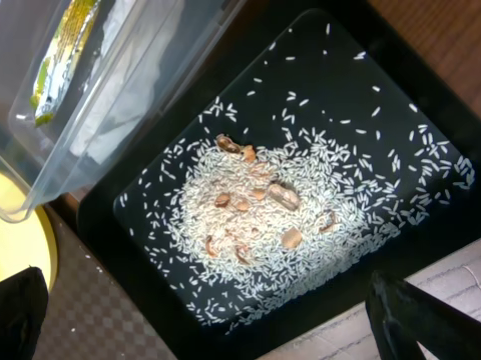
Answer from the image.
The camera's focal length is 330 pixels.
**Question:** Along the gripper's forward direction, how far do the fingertips have left to the black tray @ (462, 221)?
**Answer:** 4.2 inches

**Question:** By how much, and which way, is the black tray @ (462, 221) off to the side of the gripper?
**Answer:** right by 6.6 inches

